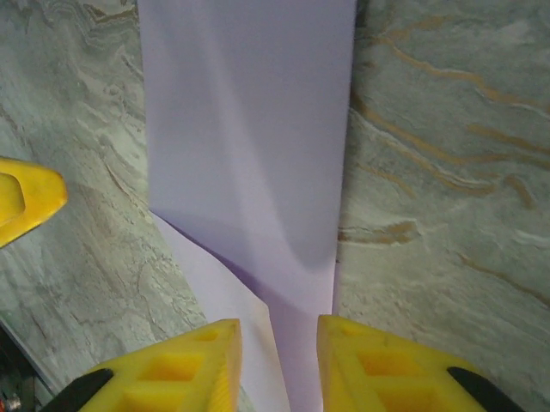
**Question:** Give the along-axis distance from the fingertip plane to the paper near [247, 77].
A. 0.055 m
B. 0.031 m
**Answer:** A

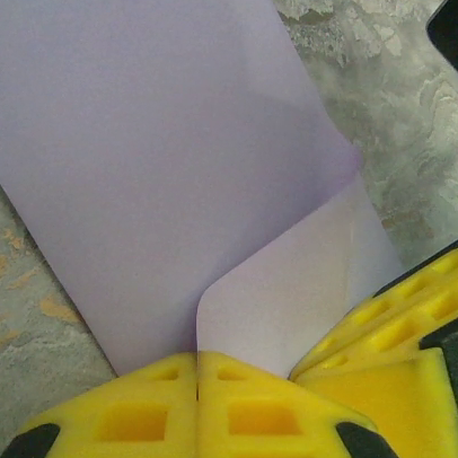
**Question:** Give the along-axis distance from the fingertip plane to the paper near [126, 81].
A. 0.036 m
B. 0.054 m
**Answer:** A

